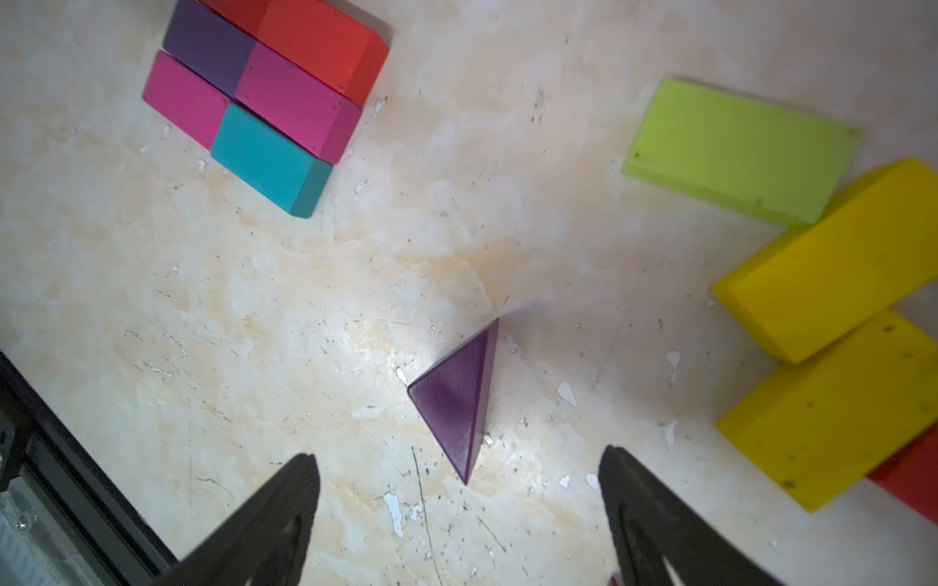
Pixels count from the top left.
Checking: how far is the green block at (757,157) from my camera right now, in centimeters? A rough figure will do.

11

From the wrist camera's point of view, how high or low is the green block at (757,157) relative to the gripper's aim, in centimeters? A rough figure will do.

7 up

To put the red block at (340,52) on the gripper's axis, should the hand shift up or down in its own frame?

up

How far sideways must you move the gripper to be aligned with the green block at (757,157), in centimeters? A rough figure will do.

10 to the right

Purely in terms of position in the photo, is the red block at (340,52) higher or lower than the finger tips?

higher

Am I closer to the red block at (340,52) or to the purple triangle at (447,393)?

purple triangle

